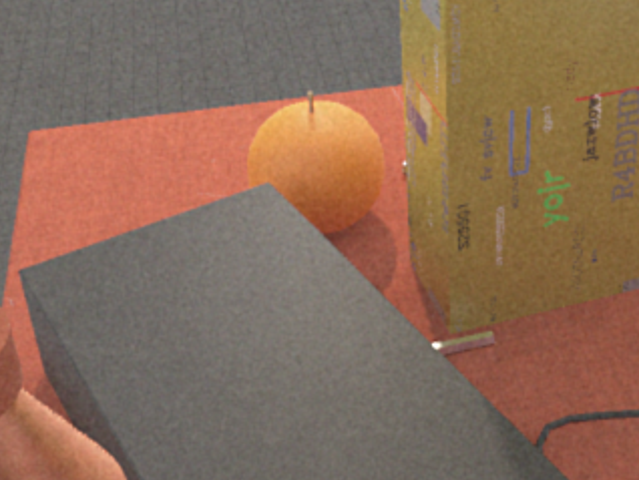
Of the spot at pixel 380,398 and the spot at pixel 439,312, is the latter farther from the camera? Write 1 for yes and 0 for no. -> 1
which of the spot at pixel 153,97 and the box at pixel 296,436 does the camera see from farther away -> The spot at pixel 153,97.
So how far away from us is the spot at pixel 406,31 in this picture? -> Around 0.456m.
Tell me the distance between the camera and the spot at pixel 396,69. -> Around 2.045m.
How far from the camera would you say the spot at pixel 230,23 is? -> Around 2.246m.
